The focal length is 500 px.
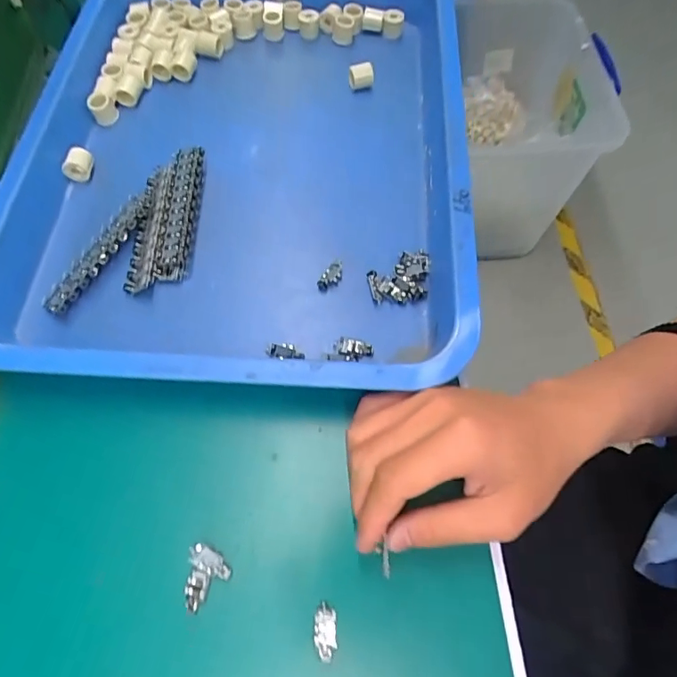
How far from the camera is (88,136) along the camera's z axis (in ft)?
1.426

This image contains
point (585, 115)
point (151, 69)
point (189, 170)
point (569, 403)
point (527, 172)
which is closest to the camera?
point (569, 403)

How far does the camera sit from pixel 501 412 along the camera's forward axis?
26.7 cm

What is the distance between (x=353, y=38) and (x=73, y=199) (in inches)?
12.45

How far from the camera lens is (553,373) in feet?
4.858

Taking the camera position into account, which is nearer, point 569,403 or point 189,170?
point 569,403

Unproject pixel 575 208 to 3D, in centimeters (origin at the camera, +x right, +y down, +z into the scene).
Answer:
(57.7, -31.6, 123.1)

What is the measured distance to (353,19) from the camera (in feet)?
1.617

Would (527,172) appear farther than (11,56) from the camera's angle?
Yes

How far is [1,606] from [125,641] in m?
0.073

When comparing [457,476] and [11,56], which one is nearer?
[457,476]

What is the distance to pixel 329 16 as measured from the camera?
19.36 inches

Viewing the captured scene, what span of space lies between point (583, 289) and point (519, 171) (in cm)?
46.2

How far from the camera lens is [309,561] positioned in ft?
1.162

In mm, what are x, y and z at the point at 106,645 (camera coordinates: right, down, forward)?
(-141, 186, 306)

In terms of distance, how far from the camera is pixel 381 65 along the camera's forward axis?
52.3 cm

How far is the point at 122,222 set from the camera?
1.228ft

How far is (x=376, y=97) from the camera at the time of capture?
0.489m

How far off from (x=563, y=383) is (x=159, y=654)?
0.306 metres

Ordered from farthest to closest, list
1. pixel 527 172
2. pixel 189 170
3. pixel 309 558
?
pixel 527 172 → pixel 189 170 → pixel 309 558

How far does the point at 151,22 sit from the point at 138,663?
536mm

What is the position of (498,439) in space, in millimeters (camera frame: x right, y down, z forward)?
(81, 51, 256)

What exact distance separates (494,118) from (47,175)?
44.86 inches
